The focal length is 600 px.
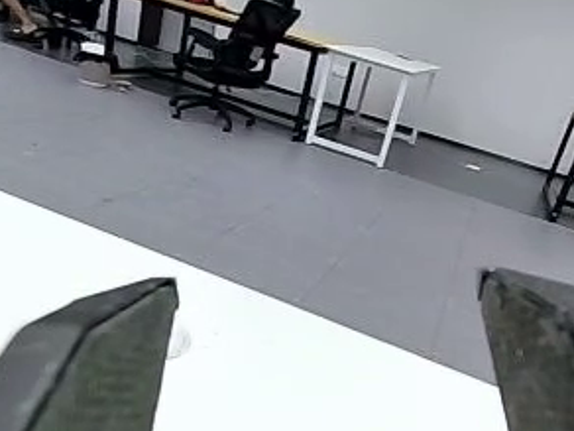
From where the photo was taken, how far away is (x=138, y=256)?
20.99 inches

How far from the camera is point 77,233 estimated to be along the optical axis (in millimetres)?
549

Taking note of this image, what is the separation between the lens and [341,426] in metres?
0.384

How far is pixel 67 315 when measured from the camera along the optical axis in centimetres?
7.8

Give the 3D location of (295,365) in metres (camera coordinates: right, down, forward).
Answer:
(0.007, 0.108, 0.430)

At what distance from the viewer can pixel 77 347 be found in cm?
7.2

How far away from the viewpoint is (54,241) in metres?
0.531

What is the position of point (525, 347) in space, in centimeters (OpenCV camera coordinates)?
(3.3, 1.8, 8.0)

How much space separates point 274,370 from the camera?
1.383 feet

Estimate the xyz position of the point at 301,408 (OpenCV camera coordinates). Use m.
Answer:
(0.010, 0.128, 0.393)

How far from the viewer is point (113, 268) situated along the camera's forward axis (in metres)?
0.509

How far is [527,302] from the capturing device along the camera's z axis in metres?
0.079
